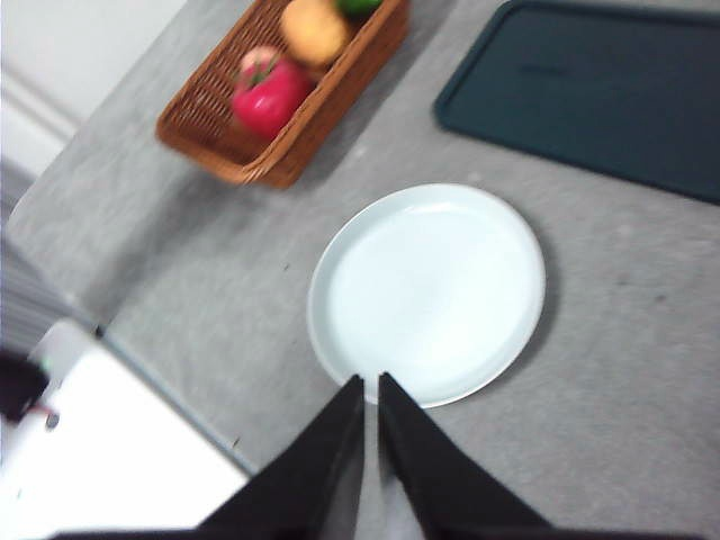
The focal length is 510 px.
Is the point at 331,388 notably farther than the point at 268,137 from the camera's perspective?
No

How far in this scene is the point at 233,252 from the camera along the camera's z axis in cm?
50.8

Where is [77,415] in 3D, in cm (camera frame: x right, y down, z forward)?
(-28.2, 14.3, 49.3)

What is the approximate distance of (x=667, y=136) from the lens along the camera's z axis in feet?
1.220

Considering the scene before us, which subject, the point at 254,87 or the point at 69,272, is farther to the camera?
the point at 69,272

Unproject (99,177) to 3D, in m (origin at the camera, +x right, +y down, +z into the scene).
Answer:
(-0.354, -0.120, 0.670)

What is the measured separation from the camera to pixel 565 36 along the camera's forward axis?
45.3cm

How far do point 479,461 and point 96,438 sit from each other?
35.4 centimetres

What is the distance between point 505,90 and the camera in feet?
1.487

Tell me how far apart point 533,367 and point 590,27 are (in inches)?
12.12

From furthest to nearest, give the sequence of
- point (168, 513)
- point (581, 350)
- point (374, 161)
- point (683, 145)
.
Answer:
1. point (374, 161)
2. point (168, 513)
3. point (683, 145)
4. point (581, 350)

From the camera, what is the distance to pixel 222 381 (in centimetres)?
44.3

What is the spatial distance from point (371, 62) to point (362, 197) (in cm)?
15.1

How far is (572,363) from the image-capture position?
13.15 inches

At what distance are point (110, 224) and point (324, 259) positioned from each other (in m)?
0.328

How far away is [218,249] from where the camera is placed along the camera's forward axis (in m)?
0.518

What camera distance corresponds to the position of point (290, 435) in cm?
39.4

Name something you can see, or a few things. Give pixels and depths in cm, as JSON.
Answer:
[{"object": "orange fruit", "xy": [313, 29], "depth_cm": 50.4}, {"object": "red tomato", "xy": [271, 95], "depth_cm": 48.5}, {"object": "dark flat tray", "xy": [585, 95], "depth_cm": 41.7}, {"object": "white plate", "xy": [428, 290], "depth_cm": 39.6}, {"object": "brown wicker basket", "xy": [321, 107], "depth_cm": 48.3}]
